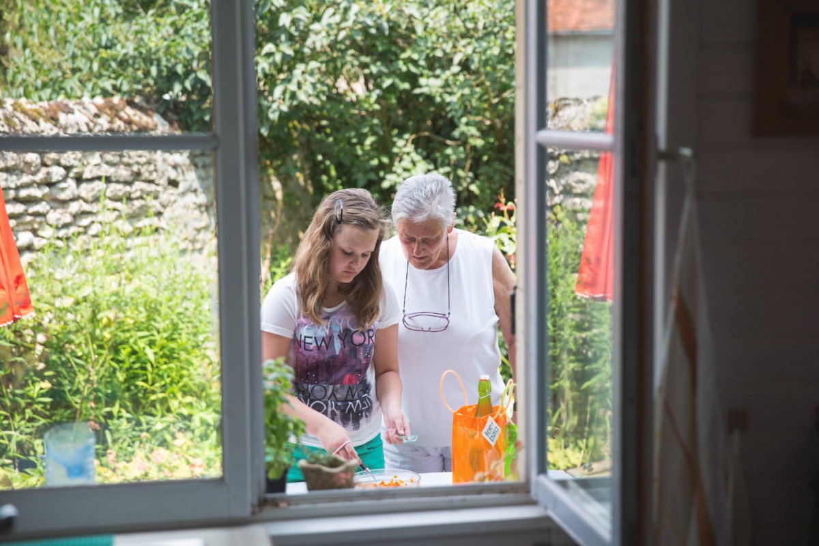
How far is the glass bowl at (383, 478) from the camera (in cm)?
243.2
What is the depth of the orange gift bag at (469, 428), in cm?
235.3
